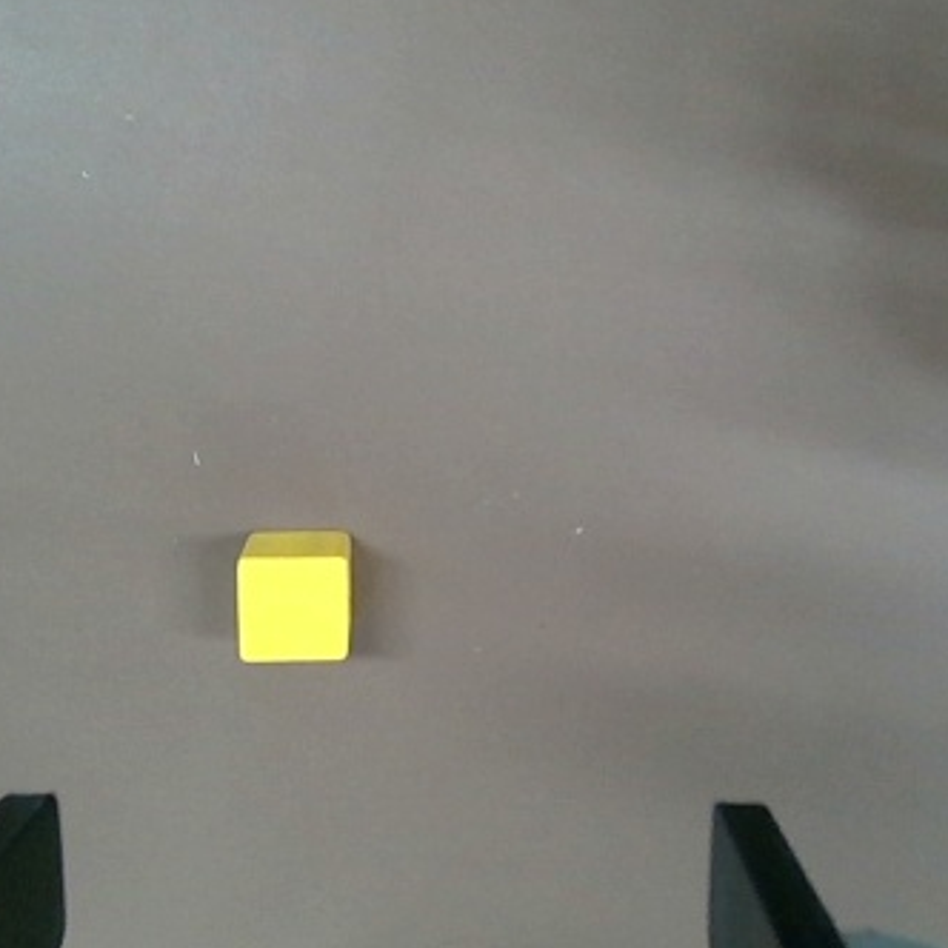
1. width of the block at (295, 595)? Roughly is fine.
Approximately 0.05 m
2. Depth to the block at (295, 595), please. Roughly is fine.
Approximately 0.50 m
